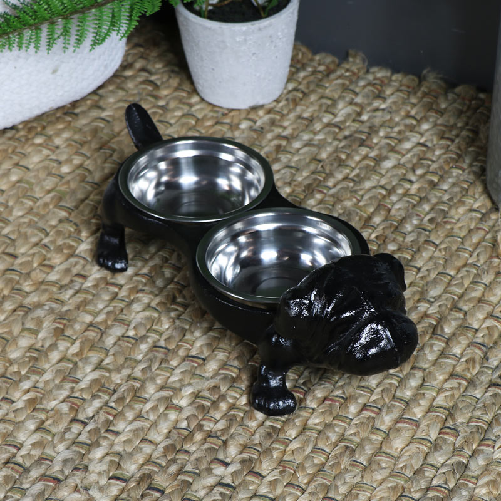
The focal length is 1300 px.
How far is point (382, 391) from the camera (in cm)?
115.8
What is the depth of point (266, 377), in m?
1.137
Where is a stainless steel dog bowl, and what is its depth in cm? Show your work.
Pixel: (270, 252)
Opposite edges: (198, 268), (352, 232)
Size in pixels = sqrt((352 - 198)^2 + (268 - 232)^2) = 158 px
Physical size ≈ 14.6 cm
Depth = focal length * physical size / size in pixels = 1300 * 14.6 / 158 = 120.1 cm
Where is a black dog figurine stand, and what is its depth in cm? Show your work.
Pixel: (302, 314)
Opposite edges: (104, 196), (405, 359)
Size in pixels = sqrt((405 - 104)^2 + (359 - 196)^2) = 342 px
Physical size ≈ 28.5 cm
Depth = focal length * physical size / size in pixels = 1300 * 28.5 / 342 = 108.3 cm
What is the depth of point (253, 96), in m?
1.467
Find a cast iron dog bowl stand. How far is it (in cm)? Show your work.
Pixel: (260, 259)
Opposite edges: (127, 159), (397, 364)
Size in pixels = sqrt((397 - 127)^2 + (364 - 159)^2) = 339 px
Physical size ≈ 31.1 cm
Depth = focal length * physical size / size in pixels = 1300 * 31.1 / 339 = 119.3 cm
